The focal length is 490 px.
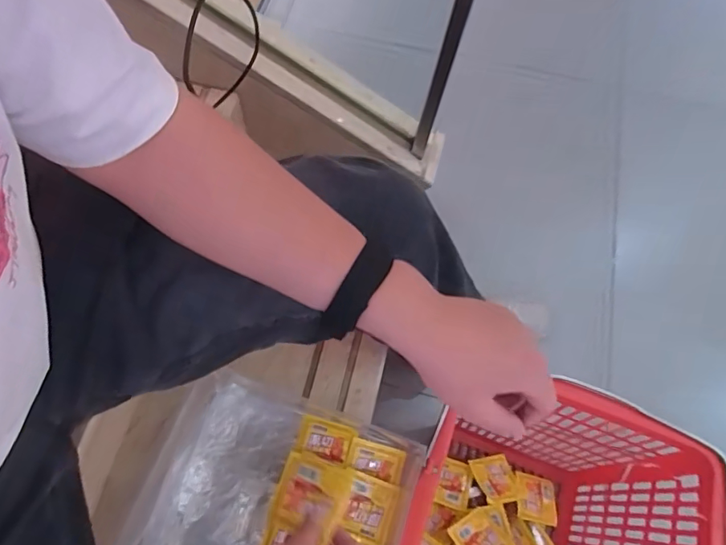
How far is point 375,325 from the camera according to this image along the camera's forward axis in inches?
13.49

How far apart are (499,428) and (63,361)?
1.130 feet

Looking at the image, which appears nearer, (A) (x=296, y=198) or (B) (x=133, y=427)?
(A) (x=296, y=198)

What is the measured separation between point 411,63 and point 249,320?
40.64 inches

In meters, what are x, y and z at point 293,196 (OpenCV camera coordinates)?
(-0.051, -0.055, 0.349)

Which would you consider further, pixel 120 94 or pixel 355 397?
pixel 355 397

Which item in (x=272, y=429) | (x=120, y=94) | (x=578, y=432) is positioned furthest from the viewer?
(x=578, y=432)

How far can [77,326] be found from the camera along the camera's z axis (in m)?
0.379

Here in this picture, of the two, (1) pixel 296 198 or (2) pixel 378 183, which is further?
(2) pixel 378 183

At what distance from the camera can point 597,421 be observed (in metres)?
0.644

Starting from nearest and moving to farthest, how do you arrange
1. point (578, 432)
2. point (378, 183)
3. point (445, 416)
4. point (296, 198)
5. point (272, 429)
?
point (296, 198), point (378, 183), point (445, 416), point (272, 429), point (578, 432)

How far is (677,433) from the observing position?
60.4 cm

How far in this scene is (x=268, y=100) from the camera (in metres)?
0.659

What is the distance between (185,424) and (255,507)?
0.431ft

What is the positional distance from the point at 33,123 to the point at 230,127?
0.404ft

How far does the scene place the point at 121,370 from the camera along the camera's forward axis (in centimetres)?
39.8

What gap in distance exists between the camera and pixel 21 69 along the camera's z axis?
220 millimetres

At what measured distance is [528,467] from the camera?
2.700 feet

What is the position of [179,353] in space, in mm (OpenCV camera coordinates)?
(-161, 70, 414)

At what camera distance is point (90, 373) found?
38.9cm

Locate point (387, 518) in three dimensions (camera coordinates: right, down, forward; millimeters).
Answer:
(26, 280, 561)

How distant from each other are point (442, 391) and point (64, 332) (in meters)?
0.299

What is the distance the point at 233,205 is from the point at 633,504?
2.213 ft
